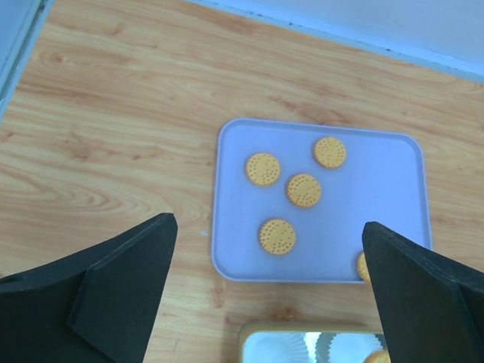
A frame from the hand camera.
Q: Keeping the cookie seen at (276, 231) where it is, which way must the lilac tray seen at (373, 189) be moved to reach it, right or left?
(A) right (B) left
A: B
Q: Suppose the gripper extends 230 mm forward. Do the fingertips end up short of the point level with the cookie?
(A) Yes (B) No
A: B
